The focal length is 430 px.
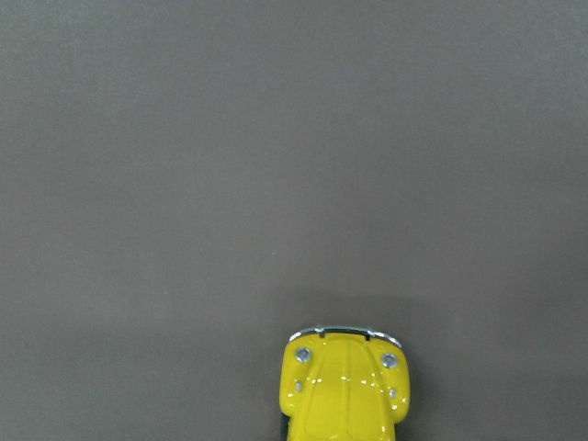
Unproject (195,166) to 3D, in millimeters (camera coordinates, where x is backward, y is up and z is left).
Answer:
(-170, 22, 39)

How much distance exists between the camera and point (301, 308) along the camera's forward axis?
6.91 inches

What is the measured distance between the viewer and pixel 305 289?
0.175m

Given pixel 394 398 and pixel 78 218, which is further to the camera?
pixel 78 218

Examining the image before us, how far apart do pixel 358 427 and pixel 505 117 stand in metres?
0.127

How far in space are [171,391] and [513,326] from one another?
0.145 metres

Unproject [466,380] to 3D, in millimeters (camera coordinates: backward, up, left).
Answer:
(-177, -66, -72)

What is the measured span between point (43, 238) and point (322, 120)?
124 millimetres

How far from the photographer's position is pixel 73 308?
0.586ft

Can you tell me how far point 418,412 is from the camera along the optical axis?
18.0 cm

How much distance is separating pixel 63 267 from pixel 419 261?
0.146 m

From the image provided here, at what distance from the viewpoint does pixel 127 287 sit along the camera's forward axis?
0.580ft

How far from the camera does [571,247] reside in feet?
0.556

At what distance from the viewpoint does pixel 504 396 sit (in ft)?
0.584

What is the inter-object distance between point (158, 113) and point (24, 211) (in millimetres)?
69

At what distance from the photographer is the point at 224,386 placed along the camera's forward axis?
0.593 feet

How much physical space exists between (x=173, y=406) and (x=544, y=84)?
0.198m

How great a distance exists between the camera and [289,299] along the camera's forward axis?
6.90 inches

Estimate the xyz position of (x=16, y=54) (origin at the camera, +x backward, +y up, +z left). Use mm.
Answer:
(-166, 66, 109)

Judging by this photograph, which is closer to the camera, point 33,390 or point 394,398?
point 394,398
